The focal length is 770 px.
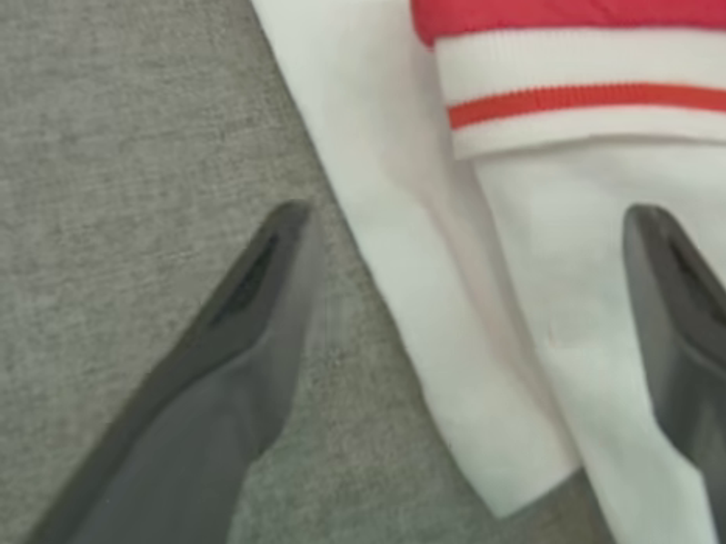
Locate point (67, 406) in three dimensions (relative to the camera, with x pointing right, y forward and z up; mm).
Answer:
(-42, 117, -19)

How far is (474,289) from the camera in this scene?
12.0cm

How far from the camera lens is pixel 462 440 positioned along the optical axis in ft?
0.385

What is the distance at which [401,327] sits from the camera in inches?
4.76

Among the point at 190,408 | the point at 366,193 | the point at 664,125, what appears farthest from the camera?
the point at 366,193

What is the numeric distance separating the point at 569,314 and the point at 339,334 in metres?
0.036

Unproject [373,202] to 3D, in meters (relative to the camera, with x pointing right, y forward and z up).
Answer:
(0.002, 0.124, 0.011)

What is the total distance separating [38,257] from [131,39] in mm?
40

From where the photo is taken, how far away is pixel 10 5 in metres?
0.132

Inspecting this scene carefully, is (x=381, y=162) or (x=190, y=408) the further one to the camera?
(x=381, y=162)

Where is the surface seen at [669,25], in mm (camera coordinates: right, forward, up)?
(45, 105, 36)

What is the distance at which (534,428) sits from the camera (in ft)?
0.370

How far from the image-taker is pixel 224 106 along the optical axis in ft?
0.430

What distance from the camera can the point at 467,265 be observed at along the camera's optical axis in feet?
0.396

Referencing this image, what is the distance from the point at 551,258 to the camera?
10.9 cm

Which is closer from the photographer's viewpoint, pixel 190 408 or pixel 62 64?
pixel 190 408

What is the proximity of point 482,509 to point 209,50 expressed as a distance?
0.089 m

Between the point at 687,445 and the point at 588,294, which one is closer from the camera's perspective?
the point at 687,445

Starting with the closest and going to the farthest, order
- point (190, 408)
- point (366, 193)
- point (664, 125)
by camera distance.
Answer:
point (190, 408) → point (664, 125) → point (366, 193)

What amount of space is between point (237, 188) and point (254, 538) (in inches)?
2.11

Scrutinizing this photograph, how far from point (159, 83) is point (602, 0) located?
75 millimetres

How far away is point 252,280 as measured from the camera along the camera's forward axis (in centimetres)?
9.2

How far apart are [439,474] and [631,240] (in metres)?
0.049
